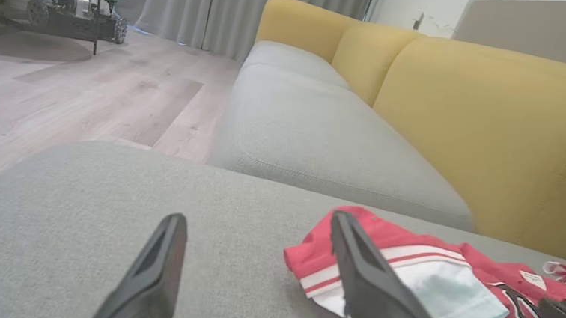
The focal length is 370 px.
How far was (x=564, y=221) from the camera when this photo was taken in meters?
0.697

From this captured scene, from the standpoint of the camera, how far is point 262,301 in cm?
30.9

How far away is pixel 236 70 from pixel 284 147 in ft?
7.104

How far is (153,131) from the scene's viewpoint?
4.545 ft

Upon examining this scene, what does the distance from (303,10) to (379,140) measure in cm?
179.5

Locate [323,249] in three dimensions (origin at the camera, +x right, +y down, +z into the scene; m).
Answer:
(0.033, 0.076, 0.309)

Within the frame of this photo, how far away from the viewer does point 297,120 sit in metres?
0.877

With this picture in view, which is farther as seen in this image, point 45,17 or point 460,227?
point 45,17

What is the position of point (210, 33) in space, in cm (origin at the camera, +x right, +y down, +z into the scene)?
(-65.4, -111.3, 320.1)

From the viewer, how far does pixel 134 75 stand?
194.0cm

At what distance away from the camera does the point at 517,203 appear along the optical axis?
0.732 metres

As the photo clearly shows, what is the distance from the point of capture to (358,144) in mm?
846

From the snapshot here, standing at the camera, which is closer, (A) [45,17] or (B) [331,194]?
(B) [331,194]

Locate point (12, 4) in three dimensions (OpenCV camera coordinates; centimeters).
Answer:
(-193.4, -110.9, 243.0)

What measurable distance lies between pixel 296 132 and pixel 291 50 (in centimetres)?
155.5

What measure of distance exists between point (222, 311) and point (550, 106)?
75.6cm

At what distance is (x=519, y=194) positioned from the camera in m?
0.733

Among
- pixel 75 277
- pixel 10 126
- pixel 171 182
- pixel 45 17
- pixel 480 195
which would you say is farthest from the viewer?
pixel 45 17

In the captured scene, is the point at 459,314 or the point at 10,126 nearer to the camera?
the point at 459,314

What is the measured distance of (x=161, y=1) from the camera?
3112 millimetres

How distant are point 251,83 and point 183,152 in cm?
36.1

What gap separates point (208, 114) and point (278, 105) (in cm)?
84.2

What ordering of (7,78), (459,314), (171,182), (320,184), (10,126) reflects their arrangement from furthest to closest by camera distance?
(7,78)
(10,126)
(320,184)
(171,182)
(459,314)
